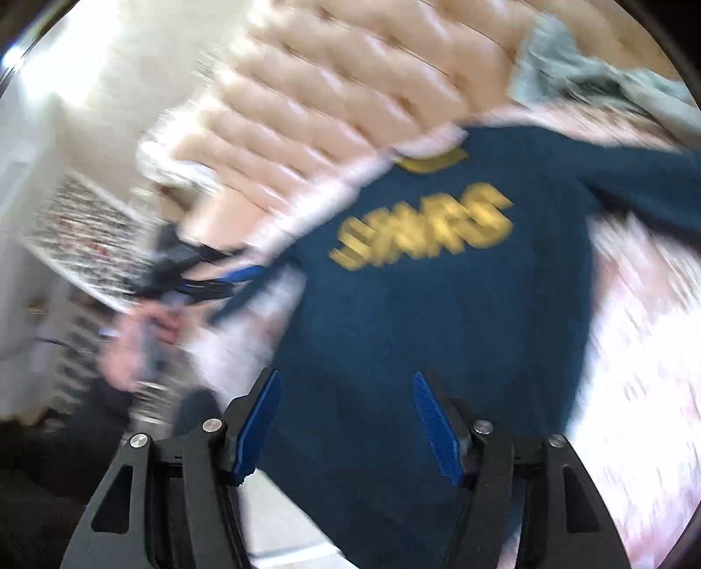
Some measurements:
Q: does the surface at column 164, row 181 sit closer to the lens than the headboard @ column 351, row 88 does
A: No.
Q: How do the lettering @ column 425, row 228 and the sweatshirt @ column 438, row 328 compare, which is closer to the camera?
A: The sweatshirt, by the look of it.
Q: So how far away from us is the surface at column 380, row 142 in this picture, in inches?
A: 21.0 in or so.
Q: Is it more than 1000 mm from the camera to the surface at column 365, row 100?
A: No.
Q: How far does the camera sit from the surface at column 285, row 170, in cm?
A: Its depth is about 73.2 cm.
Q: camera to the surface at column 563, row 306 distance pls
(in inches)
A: 5.0 in, roughly.
